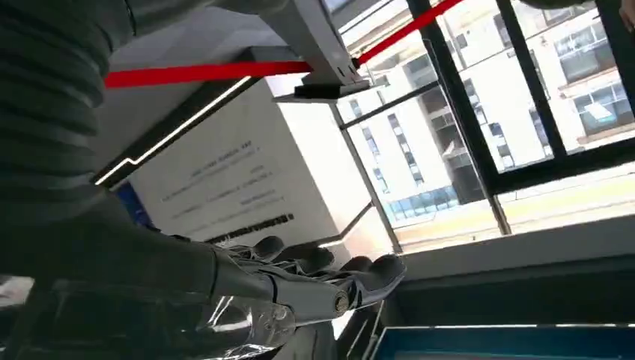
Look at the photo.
Compute the depth of the point at column 330, row 164 in camera coordinates. -> 3.61 meters.
Say whether the point at column 286, row 137 is located less than 6 meters from the camera that shot this. -> Yes.
the depth at the point at column 560, row 31? -> 2.73 meters.
